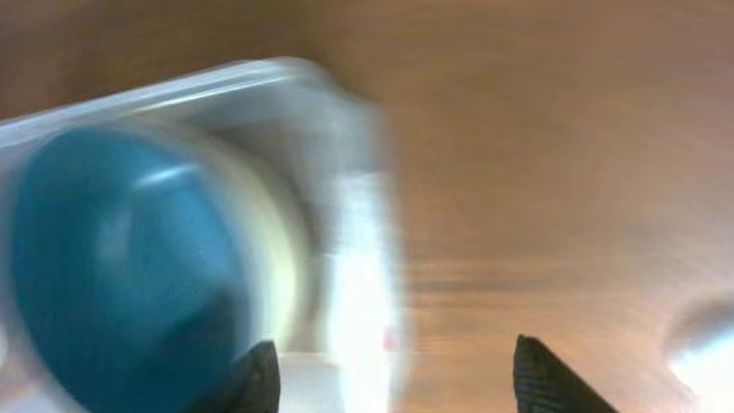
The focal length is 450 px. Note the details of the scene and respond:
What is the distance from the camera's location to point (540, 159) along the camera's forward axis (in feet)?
0.77

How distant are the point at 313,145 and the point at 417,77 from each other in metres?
0.08

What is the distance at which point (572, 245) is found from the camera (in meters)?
0.23

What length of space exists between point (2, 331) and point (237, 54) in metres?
0.36

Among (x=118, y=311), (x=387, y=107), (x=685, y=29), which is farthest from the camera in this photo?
(x=118, y=311)

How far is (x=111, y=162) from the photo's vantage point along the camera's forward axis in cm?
27.3

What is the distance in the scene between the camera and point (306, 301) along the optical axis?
30.1 centimetres

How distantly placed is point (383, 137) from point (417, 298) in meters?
0.10

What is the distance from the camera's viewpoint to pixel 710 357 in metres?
0.22

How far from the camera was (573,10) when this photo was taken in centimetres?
21.6

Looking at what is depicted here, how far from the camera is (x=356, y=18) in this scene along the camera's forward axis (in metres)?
0.26

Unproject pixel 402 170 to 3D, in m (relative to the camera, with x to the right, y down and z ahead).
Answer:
(0.021, -0.021, 0.261)

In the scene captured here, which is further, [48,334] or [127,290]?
[127,290]

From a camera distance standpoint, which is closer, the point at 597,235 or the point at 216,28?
the point at 597,235

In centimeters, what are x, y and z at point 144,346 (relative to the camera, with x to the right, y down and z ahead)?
(-14.1, 8.9, 28.6)

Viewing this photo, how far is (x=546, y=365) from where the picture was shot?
7.7 cm

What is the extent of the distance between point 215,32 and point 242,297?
0.568 ft

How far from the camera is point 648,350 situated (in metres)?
0.23

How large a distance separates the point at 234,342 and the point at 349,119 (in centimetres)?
15.1

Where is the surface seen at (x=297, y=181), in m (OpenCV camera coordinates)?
(-0.045, -0.016, 0.289)

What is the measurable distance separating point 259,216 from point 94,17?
23.4 cm

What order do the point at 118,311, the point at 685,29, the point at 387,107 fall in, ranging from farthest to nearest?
the point at 118,311
the point at 387,107
the point at 685,29

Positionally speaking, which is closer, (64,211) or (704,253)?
(704,253)
